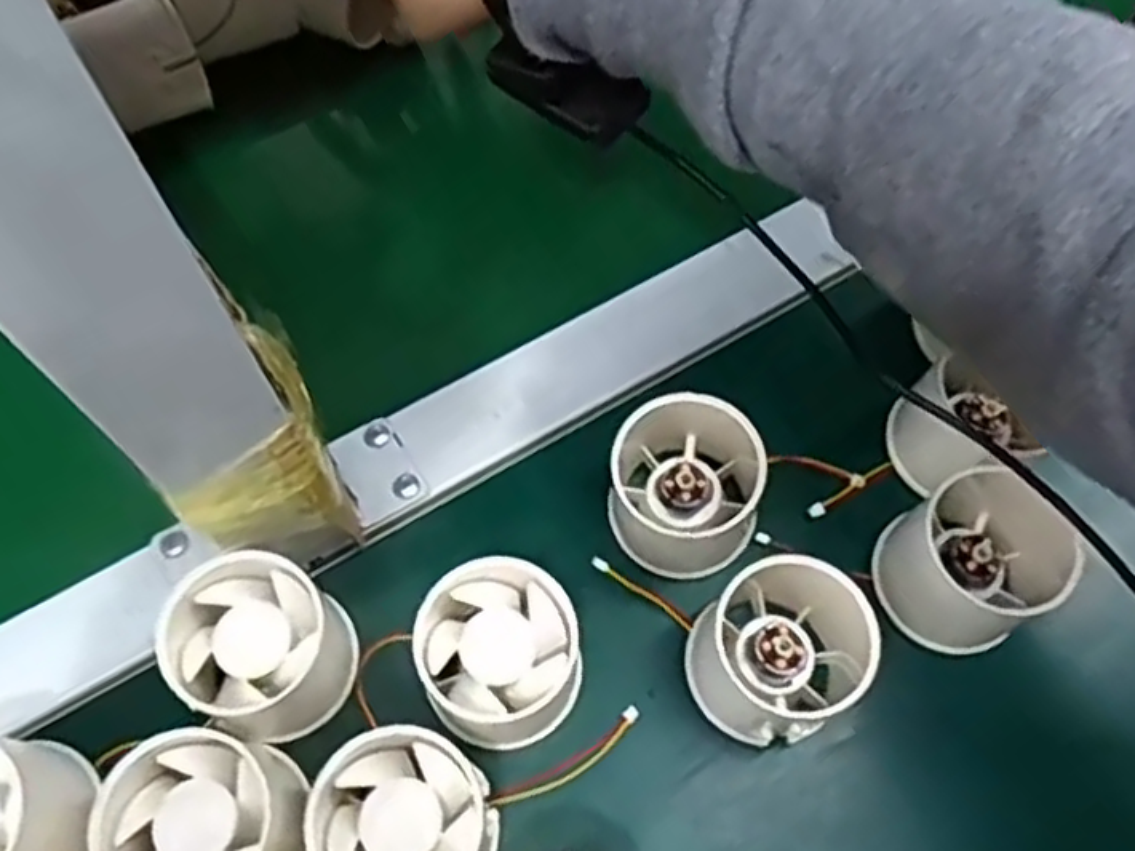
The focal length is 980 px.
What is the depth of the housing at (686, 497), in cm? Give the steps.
Opposite edges: (686, 391), (686, 580)
Actual size ~ 6.8 cm
Size in pixels = 580 - 391 = 189 px
Depth = focal length * actual size / size in pixels = 980 * 6.8 / 189 = 35.3 cm
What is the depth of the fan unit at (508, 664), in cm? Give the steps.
Opposite edges: (496, 555), (496, 751)
Actual size ~ 6.6 cm
Size in pixels = 751 - 555 = 196 px
Depth = focal length * actual size / size in pixels = 980 * 6.6 / 196 = 33.0 cm
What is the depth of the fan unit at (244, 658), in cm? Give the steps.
Opposite edges: (153, 648), (359, 648)
Actual size ~ 6.9 cm
Size in pixels = 359 - 153 = 206 px
Depth = focal length * actual size / size in pixels = 980 * 6.9 / 206 = 32.8 cm
